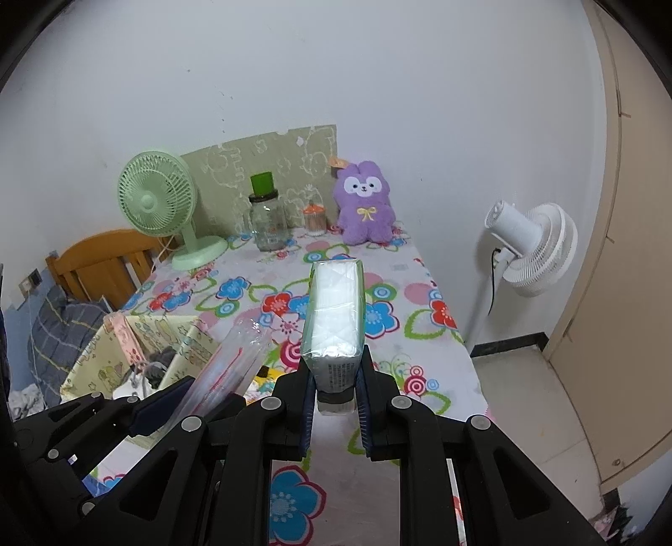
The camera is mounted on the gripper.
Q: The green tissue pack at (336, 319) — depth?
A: About 0.101 meters.
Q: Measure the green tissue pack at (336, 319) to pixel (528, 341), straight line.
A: About 1.462 meters.
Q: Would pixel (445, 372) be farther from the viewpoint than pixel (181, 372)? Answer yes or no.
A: Yes.
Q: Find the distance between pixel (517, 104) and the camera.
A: About 0.485 meters.
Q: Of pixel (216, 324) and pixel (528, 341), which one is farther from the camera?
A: Pixel (528, 341).
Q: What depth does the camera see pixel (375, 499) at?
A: About 0.183 meters.
